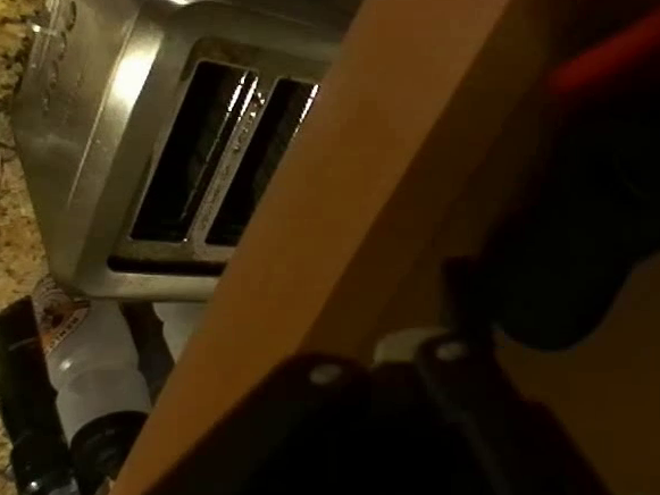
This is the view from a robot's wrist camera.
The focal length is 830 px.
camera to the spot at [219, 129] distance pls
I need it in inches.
That's 22.3 inches.
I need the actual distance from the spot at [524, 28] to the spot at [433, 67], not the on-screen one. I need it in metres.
Best guess: 0.020 metres.
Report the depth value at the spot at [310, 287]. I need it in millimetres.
The camera is 196 millimetres from the spot at [310, 287].
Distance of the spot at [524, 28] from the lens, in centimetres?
That's 15.7 centimetres.
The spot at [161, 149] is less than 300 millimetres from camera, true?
nope
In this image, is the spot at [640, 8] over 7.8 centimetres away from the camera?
yep
